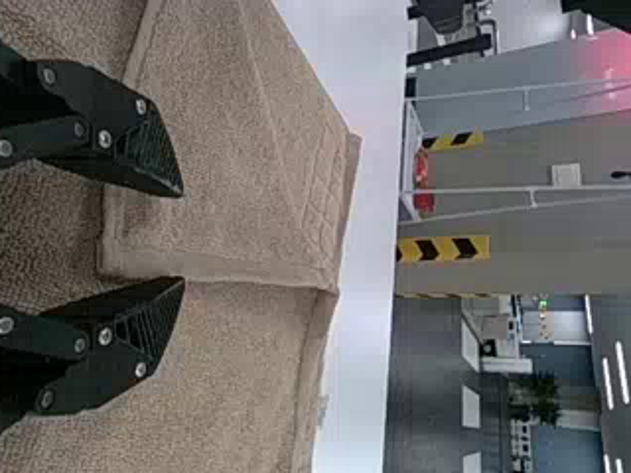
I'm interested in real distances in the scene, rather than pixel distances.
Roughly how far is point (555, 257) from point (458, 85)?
1.162 m

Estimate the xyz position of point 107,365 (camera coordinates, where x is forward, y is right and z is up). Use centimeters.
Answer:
(13.7, -6.6, -4.1)

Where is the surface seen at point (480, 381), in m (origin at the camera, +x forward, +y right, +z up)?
(7.761, 3.037, -2.673)

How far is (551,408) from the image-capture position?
1278.3 cm

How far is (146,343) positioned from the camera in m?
0.156

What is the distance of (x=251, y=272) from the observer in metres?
0.257

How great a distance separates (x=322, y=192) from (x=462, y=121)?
7.243 feet

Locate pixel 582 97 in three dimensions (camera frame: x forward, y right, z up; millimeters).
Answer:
(1929, 1244, 648)

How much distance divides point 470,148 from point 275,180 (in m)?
2.203

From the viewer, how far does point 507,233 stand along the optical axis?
200.2cm

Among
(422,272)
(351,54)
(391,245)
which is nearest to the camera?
(351,54)

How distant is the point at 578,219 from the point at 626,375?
8.752 metres

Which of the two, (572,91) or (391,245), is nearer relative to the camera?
(391,245)

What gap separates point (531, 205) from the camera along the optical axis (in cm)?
184.8

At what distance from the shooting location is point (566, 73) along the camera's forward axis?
2.223 metres

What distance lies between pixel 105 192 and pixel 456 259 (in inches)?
83.20

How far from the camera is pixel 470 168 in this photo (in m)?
2.227

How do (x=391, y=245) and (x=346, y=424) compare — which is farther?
(x=391, y=245)

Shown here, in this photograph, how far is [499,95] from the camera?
7.584 ft

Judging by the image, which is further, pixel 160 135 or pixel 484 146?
pixel 484 146

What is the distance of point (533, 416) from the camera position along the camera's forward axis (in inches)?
508.45

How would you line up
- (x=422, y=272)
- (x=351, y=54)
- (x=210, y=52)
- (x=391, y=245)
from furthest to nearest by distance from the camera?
(x=422, y=272) > (x=391, y=245) > (x=351, y=54) > (x=210, y=52)

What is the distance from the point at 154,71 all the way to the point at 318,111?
0.192 m
